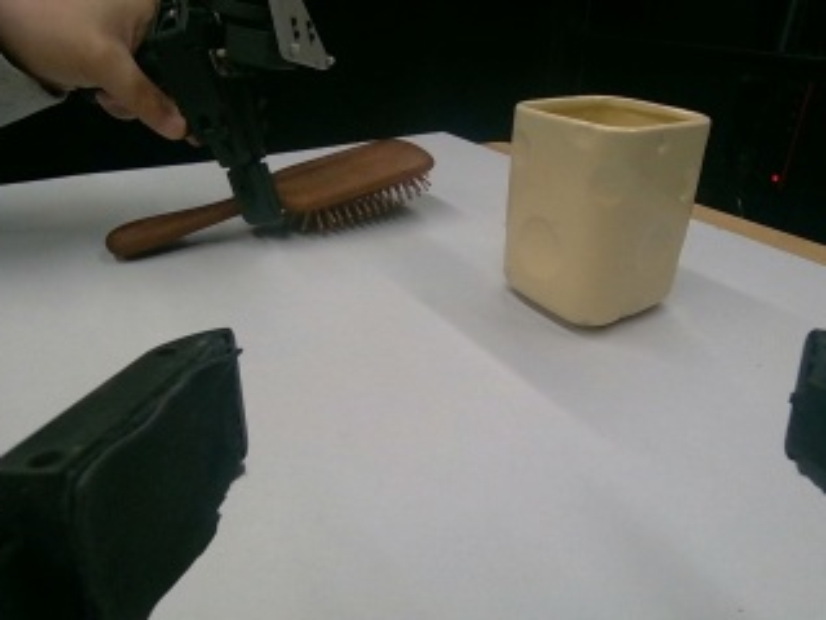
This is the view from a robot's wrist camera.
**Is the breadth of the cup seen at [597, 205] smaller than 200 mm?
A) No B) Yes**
B

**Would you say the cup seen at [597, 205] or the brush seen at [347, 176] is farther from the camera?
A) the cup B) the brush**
B

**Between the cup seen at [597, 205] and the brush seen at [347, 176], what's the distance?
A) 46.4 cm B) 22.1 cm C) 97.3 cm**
B

